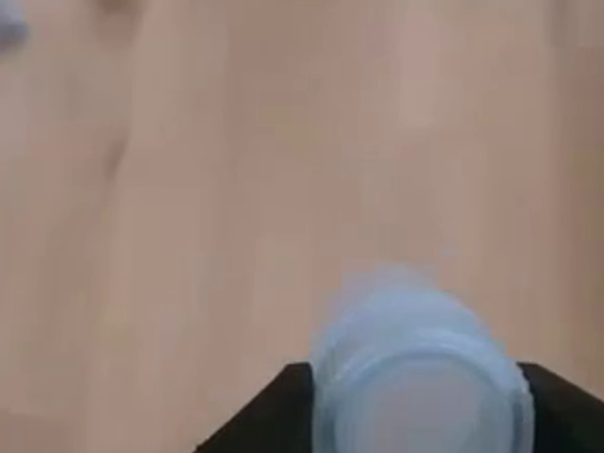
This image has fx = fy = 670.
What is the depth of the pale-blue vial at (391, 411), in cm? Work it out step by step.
Real size ≈ 3.1 cm
Endpoints: (312, 414), (531, 408)
Apparent size = √((531 − 312)² + (414 − 408)²) = 219 px
Depth = focal length × real size ÷ apparent size = 670 × 3.1 ÷ 219 = 9.5 cm
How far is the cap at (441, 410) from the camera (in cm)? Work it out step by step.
Real size ≈ 3.1 cm
Endpoints: (314, 413), (531, 408)
Apparent size = √((531 − 314)² + (413 − 408)²) = 217 px
Depth = focal length × real size ÷ apparent size = 670 × 3.1 ÷ 217 = 9.6 cm
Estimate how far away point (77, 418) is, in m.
0.29
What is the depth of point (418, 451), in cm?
9.6
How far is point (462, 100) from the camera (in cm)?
38.3
